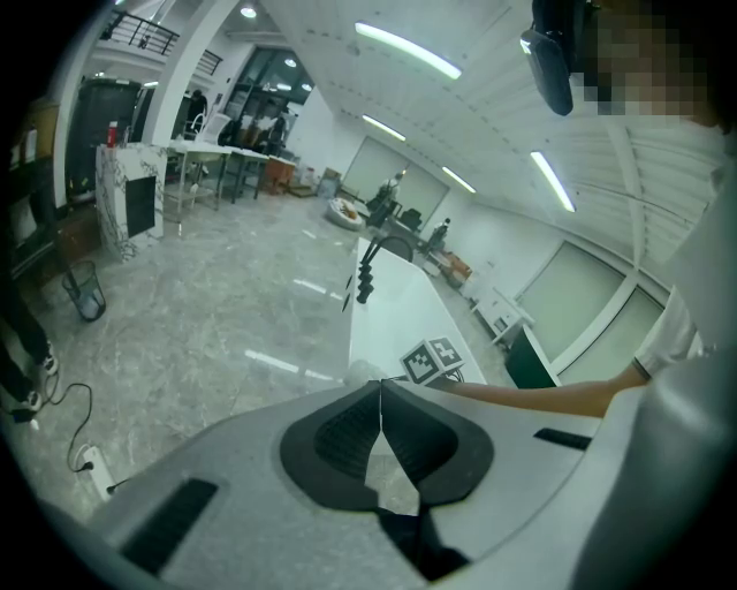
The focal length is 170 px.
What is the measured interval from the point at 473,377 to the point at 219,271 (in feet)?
5.933

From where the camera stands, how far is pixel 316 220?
9.930 feet

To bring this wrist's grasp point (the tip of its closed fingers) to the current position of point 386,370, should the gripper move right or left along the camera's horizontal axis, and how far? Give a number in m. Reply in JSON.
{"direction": "right", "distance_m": 0.071}

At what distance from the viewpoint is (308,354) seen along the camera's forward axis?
40.16 inches

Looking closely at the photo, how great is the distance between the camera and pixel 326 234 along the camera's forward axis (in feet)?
8.962

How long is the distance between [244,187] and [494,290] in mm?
5109

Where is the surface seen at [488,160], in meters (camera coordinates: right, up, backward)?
(2.330, 2.761, -2.635)

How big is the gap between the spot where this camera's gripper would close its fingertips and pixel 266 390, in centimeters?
92.8

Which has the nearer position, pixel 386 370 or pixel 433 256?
pixel 386 370

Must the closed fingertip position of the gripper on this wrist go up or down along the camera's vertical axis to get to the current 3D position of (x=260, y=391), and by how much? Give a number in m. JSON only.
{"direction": "down", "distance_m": 0.417}

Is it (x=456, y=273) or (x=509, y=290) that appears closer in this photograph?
(x=509, y=290)

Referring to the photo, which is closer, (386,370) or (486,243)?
(386,370)

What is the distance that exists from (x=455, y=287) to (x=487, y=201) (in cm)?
308.6

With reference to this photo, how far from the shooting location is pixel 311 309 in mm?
1328

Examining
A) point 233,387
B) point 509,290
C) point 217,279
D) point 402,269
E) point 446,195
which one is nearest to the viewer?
point 233,387

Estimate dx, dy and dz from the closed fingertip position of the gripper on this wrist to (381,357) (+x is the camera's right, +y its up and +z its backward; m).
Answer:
(0.044, -0.373, -1.055)

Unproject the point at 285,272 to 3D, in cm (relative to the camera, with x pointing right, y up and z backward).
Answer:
(-82.3, 21.8, -149.9)

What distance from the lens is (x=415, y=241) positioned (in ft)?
8.185

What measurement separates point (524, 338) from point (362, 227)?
13.463 feet

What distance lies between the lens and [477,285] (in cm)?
401.0

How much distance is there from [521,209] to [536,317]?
2744 mm

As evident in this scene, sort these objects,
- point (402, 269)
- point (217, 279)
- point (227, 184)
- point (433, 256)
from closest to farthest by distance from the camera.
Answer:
point (217, 279) < point (402, 269) < point (227, 184) < point (433, 256)

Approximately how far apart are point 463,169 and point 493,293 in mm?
3431

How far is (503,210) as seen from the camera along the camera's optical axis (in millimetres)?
4047

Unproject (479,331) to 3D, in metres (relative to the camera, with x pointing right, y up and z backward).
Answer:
(1.964, -0.656, -2.938)

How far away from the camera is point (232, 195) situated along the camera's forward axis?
2.149 m

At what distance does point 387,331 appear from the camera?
1403 millimetres
